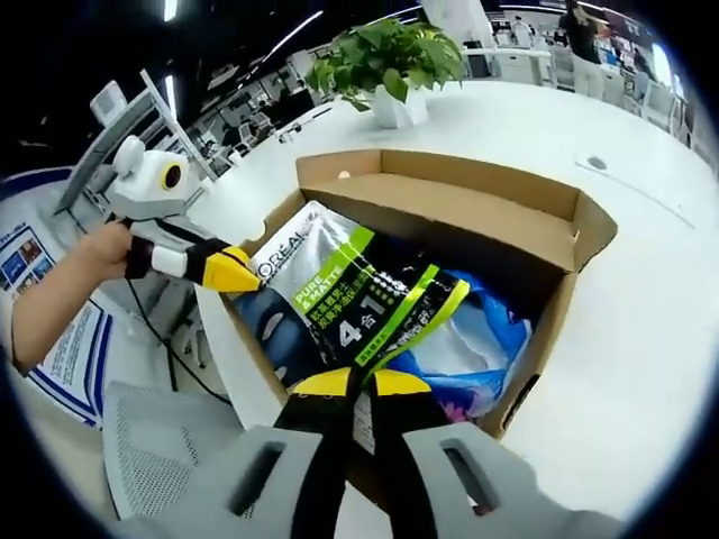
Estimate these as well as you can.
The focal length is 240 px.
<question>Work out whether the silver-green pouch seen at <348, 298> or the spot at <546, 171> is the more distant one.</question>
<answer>The spot at <546, 171></answer>
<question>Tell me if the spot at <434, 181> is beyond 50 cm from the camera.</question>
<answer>No</answer>
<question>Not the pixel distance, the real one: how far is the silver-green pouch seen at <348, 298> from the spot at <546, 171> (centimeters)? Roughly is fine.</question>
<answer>About 34 cm</answer>
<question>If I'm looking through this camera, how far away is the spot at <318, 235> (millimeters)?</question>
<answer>About 182 mm</answer>
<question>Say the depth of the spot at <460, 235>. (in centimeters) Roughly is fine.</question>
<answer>About 15 cm</answer>
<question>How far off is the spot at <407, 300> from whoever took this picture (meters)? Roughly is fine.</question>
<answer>About 0.13 m</answer>
